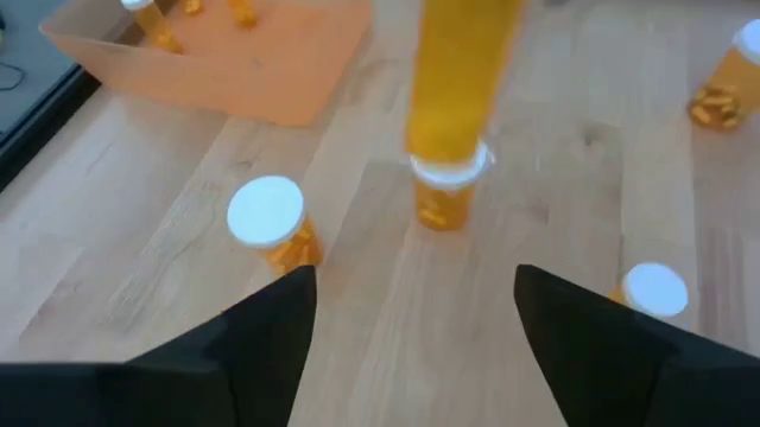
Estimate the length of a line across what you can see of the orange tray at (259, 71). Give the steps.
Real size ~ 24.4 cm
Edges: (76, 61), (347, 63)
Apparent size = sqrt((347 - 76)**2 + (63 - 61)**2) = 271 px
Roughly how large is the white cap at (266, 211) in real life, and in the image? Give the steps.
Real size ~ 4.4 cm
Edges: (228, 211), (303, 211)
Apparent size = 303 - 228 = 75 px
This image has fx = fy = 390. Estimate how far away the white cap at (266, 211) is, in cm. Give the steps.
Distance = focal length * real size / apparent size = 390 * 4.4 / 75 = 22.9 cm
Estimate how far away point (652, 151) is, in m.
0.289
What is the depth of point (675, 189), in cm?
27.2
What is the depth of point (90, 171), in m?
0.329
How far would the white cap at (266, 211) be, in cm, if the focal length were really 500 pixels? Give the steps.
Distance = focal length * real size / apparent size = 500 * 4.4 / 75 = 29.3 cm
